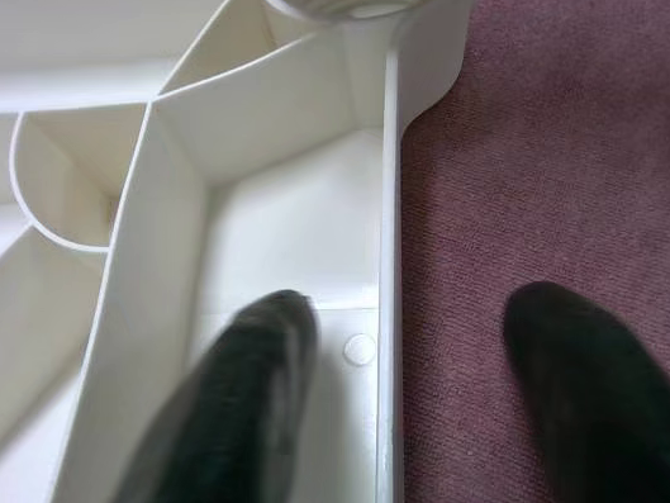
The point at (36, 199) has a depth from the camera of 13.8 cm.
Straight-line distance, the point at (36, 199) to the point at (256, 120): 6.0 cm.
The photo places the point at (256, 120) at a depth of 14.0 cm.
Along the camera's viewing axis, the point at (76, 417) is 9.0 cm out.
